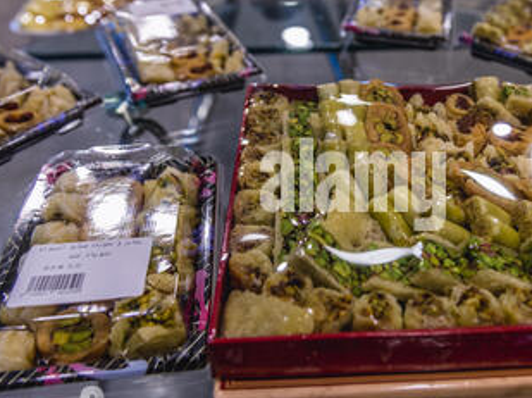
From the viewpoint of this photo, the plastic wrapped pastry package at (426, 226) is 28.5 centimetres away.
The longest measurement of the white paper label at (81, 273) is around 6.1 centimetres.
